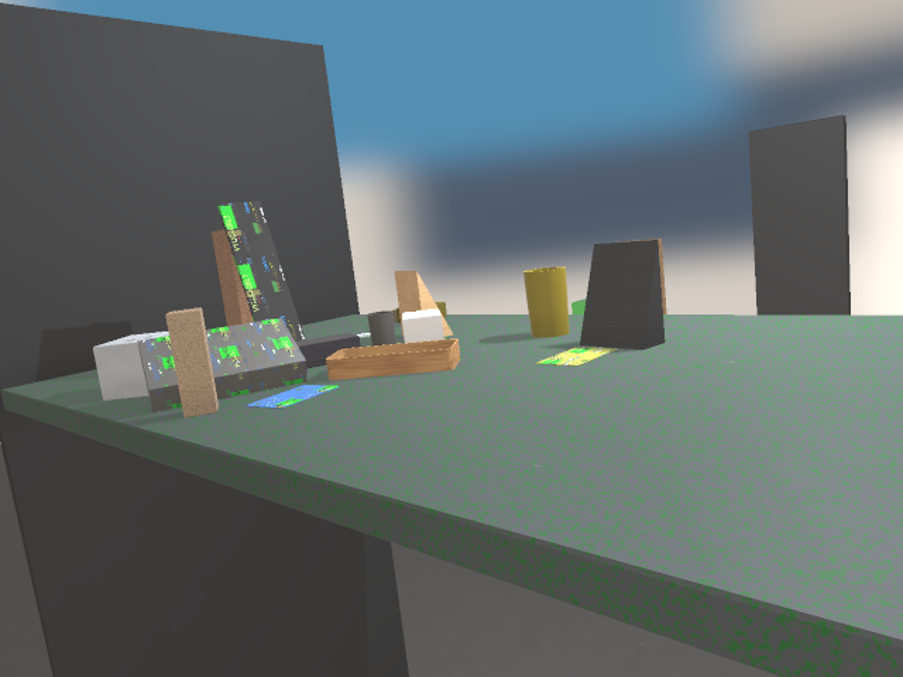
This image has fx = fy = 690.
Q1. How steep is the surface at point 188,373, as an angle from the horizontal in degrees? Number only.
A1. 90

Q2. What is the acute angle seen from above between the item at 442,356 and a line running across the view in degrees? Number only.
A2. 8

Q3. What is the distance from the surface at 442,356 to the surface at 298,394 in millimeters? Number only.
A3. 161

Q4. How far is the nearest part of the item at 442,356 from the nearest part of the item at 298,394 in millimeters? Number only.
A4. 26

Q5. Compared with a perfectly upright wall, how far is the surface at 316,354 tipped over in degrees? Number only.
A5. 0

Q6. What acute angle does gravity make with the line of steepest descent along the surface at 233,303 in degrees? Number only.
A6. 1

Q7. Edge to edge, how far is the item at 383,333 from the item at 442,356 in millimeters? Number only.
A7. 128

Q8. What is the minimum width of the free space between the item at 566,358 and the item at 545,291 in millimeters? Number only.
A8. 95

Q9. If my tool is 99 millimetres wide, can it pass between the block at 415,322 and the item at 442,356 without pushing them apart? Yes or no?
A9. no

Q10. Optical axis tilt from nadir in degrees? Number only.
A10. 81

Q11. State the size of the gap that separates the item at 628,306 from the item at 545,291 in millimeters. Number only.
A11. 66

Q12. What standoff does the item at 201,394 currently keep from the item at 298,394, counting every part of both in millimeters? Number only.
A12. 28

